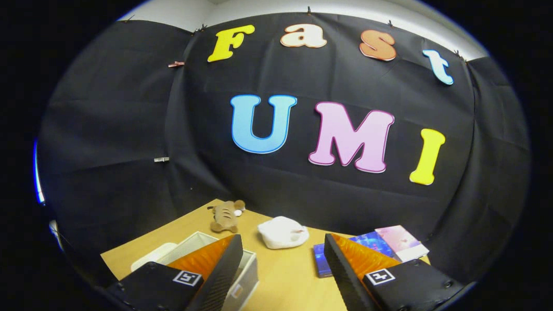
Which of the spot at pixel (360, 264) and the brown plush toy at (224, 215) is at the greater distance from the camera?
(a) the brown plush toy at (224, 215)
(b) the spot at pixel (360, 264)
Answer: (a)
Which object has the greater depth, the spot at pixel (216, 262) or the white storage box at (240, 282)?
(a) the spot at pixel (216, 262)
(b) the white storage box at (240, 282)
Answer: (b)
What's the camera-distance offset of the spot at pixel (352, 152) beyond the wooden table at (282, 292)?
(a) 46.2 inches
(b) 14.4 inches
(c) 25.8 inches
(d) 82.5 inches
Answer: (b)
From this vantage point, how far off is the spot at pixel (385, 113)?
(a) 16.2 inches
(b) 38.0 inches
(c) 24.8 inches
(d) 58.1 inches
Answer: (c)
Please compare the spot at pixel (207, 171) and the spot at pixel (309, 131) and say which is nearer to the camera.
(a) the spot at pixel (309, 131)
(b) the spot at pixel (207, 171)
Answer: (a)
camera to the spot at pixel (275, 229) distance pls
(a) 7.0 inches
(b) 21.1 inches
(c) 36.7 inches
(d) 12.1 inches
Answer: (b)
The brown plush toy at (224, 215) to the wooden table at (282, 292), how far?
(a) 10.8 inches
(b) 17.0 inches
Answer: (b)
